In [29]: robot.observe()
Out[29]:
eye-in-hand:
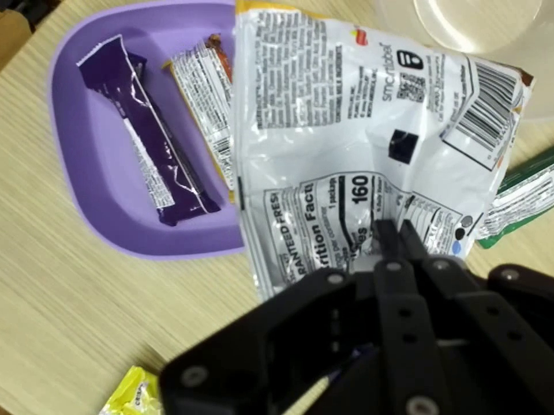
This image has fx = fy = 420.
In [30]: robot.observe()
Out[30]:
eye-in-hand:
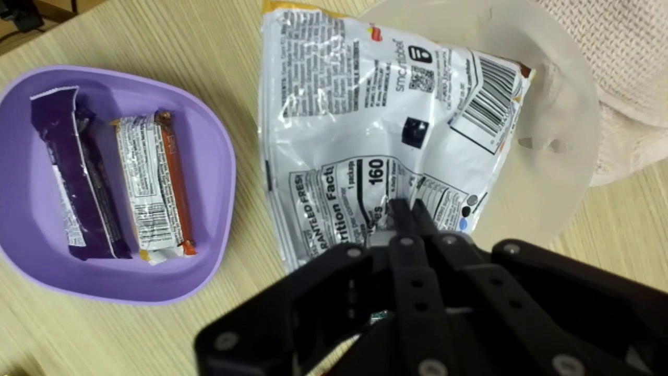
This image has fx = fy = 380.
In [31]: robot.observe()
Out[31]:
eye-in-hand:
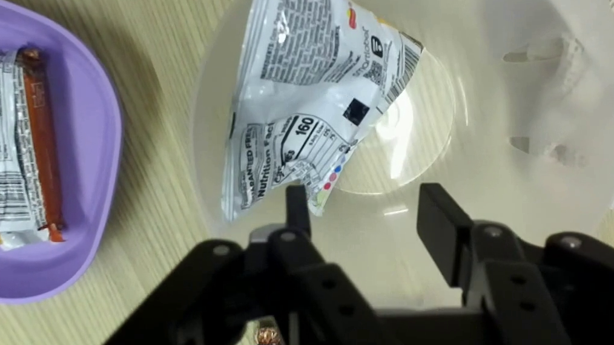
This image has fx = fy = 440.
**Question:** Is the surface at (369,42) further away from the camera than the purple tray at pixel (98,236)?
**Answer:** No

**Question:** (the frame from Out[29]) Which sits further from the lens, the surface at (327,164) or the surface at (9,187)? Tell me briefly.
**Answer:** Farther: the surface at (9,187)

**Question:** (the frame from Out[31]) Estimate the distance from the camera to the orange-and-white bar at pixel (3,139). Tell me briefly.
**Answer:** About 24.2 centimetres.

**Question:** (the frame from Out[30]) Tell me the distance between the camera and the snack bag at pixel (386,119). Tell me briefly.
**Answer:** 15.5 centimetres or so.

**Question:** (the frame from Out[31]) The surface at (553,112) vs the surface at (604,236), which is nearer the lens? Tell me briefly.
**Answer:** The surface at (553,112) is nearer the lens.

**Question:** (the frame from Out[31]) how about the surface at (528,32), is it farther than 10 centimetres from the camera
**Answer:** Yes

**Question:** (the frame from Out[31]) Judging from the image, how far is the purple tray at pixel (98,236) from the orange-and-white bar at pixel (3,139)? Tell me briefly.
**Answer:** Roughly 7.6 centimetres in a straight line.

